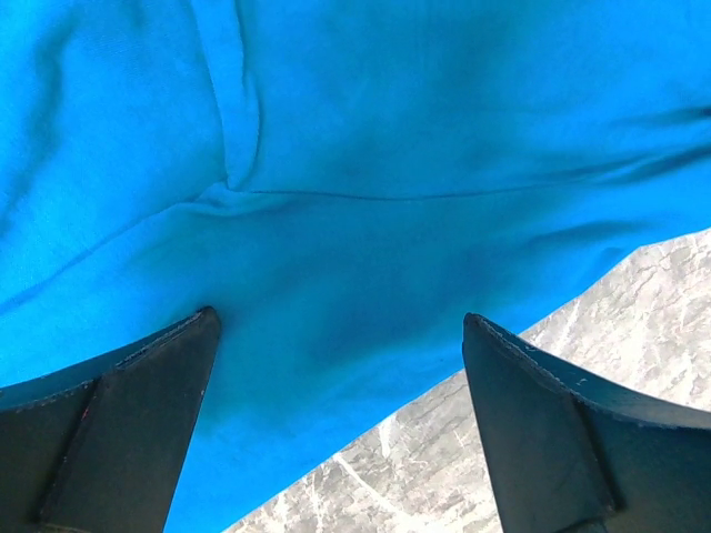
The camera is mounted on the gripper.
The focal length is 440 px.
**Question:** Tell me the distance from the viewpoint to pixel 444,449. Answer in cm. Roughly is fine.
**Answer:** 20

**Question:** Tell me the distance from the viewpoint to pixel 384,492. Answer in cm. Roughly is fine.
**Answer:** 20

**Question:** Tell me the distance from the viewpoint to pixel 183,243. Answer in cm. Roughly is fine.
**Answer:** 14

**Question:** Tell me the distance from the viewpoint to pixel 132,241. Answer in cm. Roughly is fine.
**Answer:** 14

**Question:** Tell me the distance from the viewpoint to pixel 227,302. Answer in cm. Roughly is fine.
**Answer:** 15

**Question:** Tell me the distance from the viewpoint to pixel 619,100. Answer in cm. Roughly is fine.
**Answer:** 16

